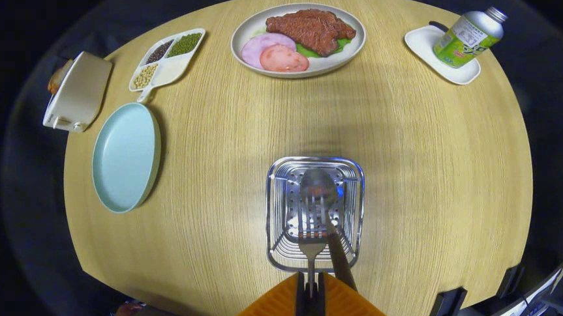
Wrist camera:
What's the distance to point 276,211 from the camera position?
=> 25.1 centimetres
Estimate how far from the lens point 460,134 is.
=> 22.4 centimetres
At what distance from the camera does point 372,171 appear?
=> 24.5 centimetres
